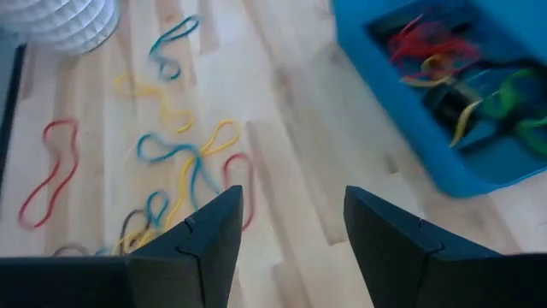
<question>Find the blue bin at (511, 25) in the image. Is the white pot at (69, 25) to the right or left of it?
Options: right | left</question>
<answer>left</answer>
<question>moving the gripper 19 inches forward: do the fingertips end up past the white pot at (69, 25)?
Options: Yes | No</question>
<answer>Yes</answer>
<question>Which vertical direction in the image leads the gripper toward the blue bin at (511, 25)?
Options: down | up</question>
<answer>up</answer>
